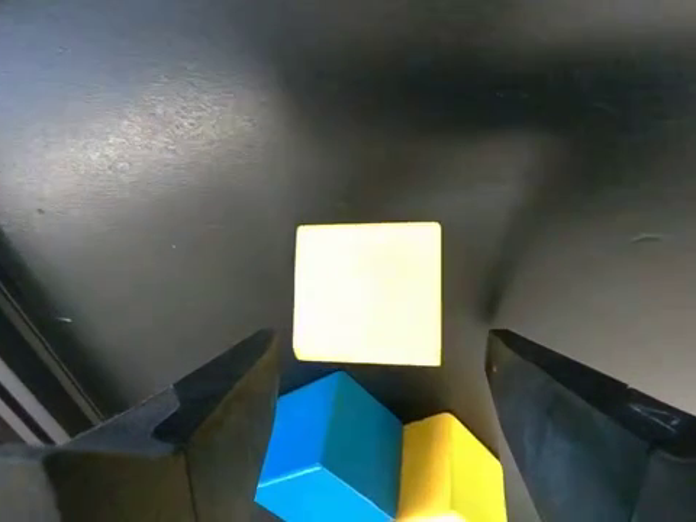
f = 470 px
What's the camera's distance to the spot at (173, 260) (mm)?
110 mm
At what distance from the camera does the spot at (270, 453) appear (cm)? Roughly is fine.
12 cm
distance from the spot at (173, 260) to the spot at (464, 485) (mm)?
93 mm
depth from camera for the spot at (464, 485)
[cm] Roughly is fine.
12 cm
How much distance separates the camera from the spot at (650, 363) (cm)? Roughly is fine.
10 cm
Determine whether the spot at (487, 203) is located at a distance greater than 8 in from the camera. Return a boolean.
false
